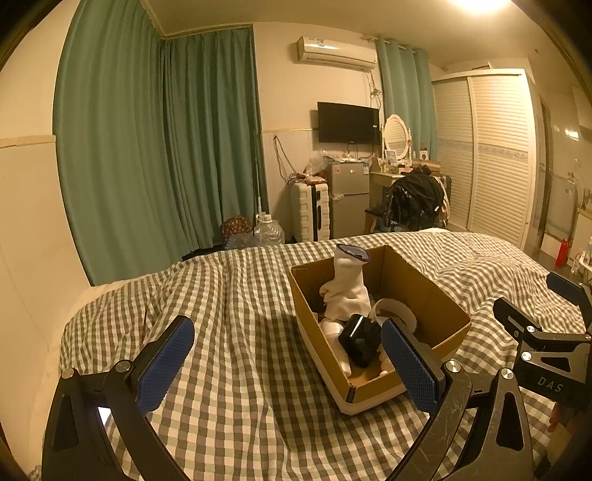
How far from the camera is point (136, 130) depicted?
1.087 m

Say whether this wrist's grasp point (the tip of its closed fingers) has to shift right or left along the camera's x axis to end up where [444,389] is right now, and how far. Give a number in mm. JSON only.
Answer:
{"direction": "right", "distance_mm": 54}

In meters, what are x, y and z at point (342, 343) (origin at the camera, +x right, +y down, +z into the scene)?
(0.076, 0.124, 0.292)

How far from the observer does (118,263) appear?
0.882 metres

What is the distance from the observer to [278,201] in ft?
7.491

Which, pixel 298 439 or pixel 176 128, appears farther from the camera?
pixel 176 128

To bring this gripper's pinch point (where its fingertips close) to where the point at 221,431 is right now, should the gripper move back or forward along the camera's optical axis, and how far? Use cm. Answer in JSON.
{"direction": "forward", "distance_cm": 4.0}

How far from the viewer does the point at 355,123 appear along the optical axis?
2042mm

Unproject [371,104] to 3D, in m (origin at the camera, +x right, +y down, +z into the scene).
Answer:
(0.948, -1.674, 2.026)

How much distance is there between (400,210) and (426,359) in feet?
5.026

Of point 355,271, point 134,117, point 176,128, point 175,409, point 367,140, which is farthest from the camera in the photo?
point 367,140

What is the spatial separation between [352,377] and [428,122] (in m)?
3.147

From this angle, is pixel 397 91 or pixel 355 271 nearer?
pixel 355 271

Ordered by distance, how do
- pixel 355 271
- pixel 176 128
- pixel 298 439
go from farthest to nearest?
pixel 176 128
pixel 355 271
pixel 298 439

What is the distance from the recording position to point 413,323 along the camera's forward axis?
1.044ft

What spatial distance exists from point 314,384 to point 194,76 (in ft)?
8.397

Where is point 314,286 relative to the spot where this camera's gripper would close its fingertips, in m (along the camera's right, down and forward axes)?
(0.047, 0.021, 0.249)

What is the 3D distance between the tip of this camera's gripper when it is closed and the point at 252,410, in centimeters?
16.8

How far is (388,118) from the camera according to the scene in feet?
6.744

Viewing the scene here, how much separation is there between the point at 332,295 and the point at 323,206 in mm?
1680

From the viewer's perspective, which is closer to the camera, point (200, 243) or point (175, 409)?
point (175, 409)

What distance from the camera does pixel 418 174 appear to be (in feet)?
4.358

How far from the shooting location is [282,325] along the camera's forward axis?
1.220 feet

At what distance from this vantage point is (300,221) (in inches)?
77.48

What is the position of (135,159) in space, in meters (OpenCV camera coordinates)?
(-0.932, -0.580, 1.088)

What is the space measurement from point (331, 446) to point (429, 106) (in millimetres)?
3349

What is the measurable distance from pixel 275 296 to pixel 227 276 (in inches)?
4.70
